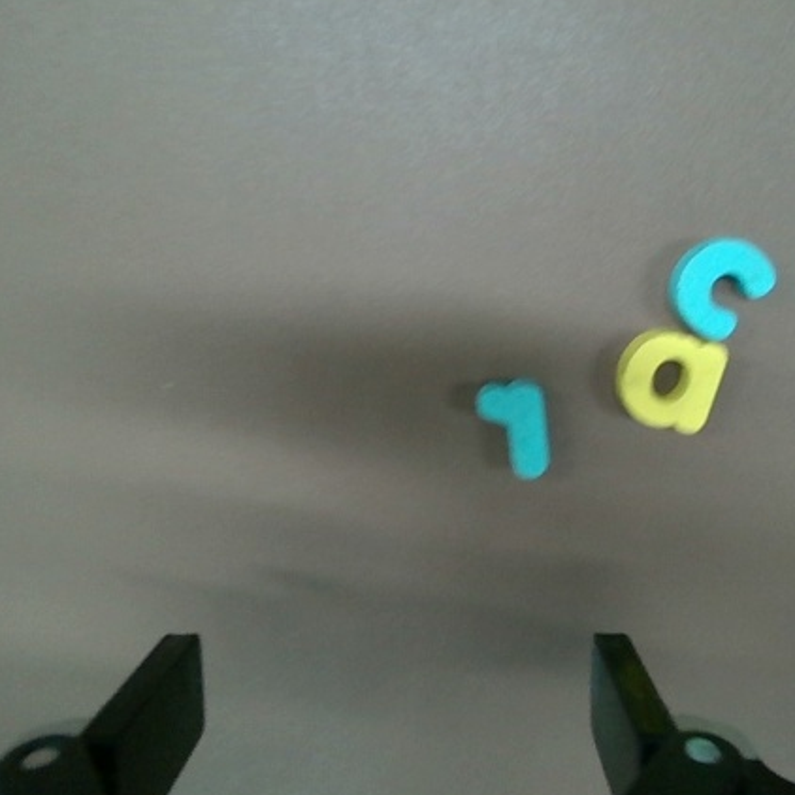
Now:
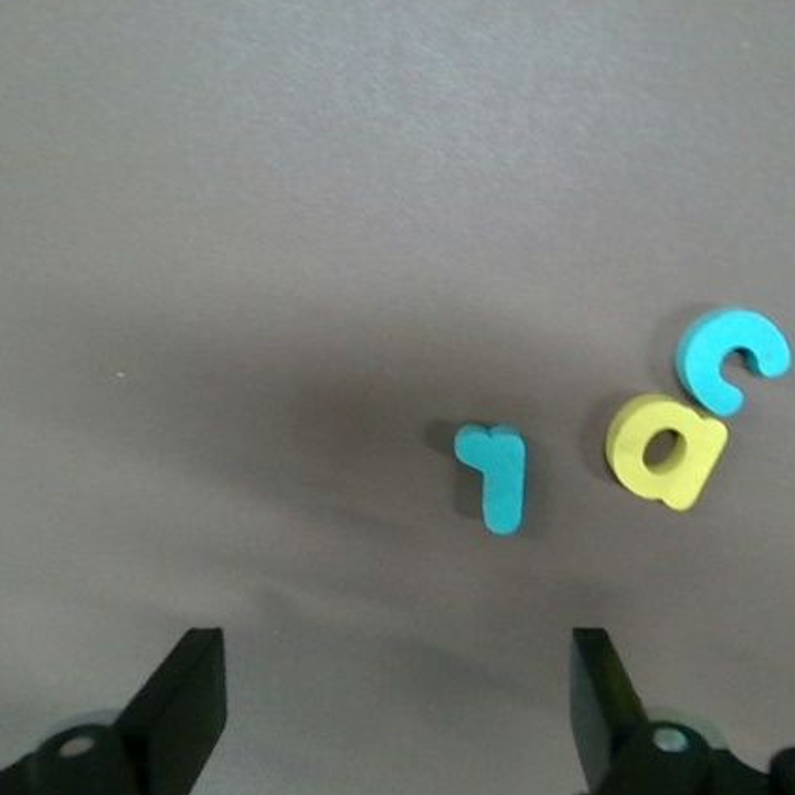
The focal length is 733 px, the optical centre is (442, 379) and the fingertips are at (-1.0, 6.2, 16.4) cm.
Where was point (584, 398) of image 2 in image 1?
[590, 343]
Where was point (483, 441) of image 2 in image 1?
[503, 397]
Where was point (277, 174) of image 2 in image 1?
[278, 182]
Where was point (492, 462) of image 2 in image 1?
[514, 414]
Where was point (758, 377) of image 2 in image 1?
[748, 300]
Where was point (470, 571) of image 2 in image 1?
[506, 518]
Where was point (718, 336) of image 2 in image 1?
[706, 267]
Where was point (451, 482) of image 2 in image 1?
[479, 439]
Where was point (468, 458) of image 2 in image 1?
[491, 414]
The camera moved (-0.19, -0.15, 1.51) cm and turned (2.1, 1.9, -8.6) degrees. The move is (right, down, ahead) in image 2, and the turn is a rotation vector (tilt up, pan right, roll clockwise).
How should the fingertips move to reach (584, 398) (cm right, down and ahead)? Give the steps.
Same point in image 1: (590, 343)
Lens distortion: small, but there's too little parallax to triangulate reliably
Estimated depth ≈ 17.8 cm
Right of the camera = (x - centre x) * depth / focal length = (584 - 442) * 17.8 / 733 = 3.4 cm
Down from the camera = (y - centre y) * depth / focal length = (398 - 379) * 17.8 / 733 = 0.5 cm
From the fingertips = (right, down, depth) - fingertips = (3.4, 0.5, 17.8) - (-1.0, 6.2, 16.4) = (4.4, -5.7, 1.4) cm
If I closed now, would that point be between the fingertips? no
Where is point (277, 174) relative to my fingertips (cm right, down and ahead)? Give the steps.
Same point in image 1: (278, 182)
Lens distortion: small
Without the rotation = (278, 182) rotated by (-2.1, -1.9, 8.6) degrees = (283, 185)
Shift in y = 185 - 174 = 11 px
Pixels from centre = 185 - 379 = -194 px
Depth = (focal length * move down - pixels from centre * move ahead) / shift = (733 * (-0.15) - (-194) * 1.51) / 11 = (-109.95 - (-292.94)) / 11 = 182.99 / 11 = 16.6 cm
Right of the camera = (x - centre x) * depth / focal length = (277 - 442) * 16.6 / 733 = -3.7 cm
Down from the camera = (y - centre y) * depth / focal length = (174 - 379) * 16.6 / 733 = -4.6 cm
From the fingertips = (right, down, depth) - fingertips = (-3.7, -4.6, 16.6) - (-1.0, 6.2, 16.4) = (-2.7, -10.8, 0.2) cm
If I closed now, would that point be between the fingertips? no
